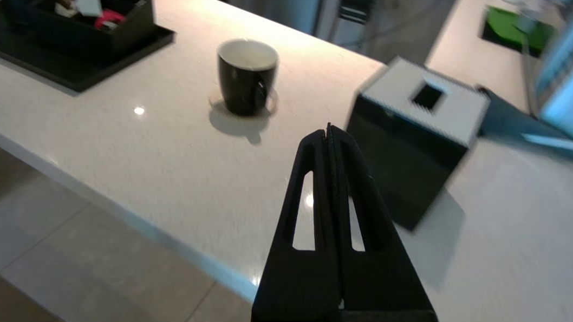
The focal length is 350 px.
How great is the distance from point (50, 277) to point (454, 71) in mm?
1283

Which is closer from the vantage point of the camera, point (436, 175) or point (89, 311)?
point (436, 175)

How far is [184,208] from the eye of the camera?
15.98 inches

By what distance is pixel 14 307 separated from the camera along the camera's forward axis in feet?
3.437

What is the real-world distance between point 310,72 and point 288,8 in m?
1.518

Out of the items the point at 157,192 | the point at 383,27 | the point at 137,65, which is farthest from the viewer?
the point at 383,27

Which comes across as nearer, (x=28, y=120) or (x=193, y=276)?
(x=28, y=120)

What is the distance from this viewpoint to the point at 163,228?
383 millimetres

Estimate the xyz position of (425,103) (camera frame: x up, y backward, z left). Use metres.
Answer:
(0.057, -0.341, -0.139)

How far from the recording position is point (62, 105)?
20.48 inches

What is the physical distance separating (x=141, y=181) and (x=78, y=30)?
1.053 ft

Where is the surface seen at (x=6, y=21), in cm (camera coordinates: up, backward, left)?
(26.2, -66.2, 52.6)

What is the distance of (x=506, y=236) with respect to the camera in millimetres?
427

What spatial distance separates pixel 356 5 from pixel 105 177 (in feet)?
4.692

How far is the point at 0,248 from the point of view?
1.165 m

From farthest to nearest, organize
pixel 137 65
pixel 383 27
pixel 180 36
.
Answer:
pixel 383 27 > pixel 180 36 > pixel 137 65

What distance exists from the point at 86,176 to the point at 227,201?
17.2 centimetres

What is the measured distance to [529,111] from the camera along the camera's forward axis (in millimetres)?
628

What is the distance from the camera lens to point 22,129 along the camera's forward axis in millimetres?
476

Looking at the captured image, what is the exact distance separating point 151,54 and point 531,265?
66.9 cm

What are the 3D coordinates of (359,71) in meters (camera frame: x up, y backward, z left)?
(0.175, -0.671, -0.143)

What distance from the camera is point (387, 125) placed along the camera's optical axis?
0.344 meters

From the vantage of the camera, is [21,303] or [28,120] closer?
[28,120]
